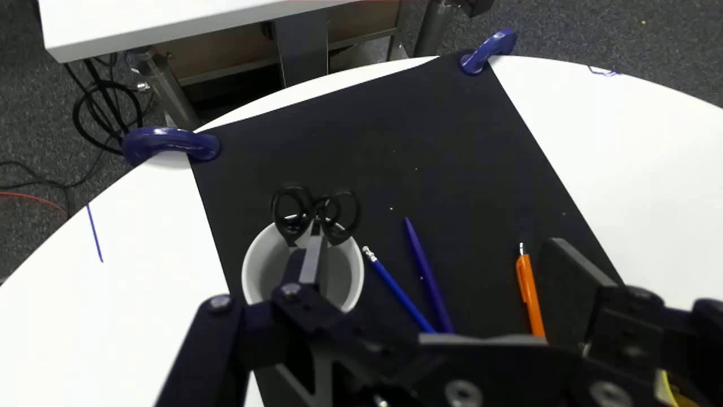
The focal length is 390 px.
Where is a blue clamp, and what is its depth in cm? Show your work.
Position in the image: (498, 46)
Endpoints: (462, 71), (515, 34)
Size in the image = √((515 − 462)² + (71 − 34)²) = 65 px
Physical size ≈ 8.3 cm
Distance = focal length × physical size ÷ size in the image = 390 × 8.3 ÷ 65 = 49.8 cm
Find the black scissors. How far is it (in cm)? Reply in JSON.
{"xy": [317, 210], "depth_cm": 27.1}
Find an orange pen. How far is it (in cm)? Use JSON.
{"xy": [523, 266], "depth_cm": 38.7}
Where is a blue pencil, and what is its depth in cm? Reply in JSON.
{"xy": [380, 269], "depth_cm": 37.9}
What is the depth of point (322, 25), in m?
0.582
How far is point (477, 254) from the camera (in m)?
0.397
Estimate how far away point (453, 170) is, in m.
0.429
